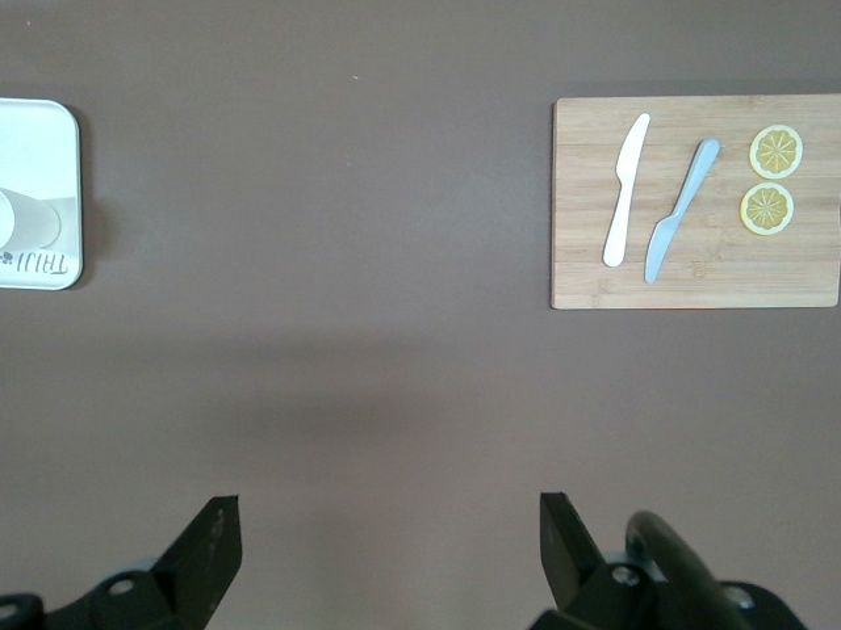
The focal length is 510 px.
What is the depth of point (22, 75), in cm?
59.1
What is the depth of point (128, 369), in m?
0.625
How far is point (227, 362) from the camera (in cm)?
62.1
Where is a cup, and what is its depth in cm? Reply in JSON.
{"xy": [30, 223], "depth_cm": 60.4}
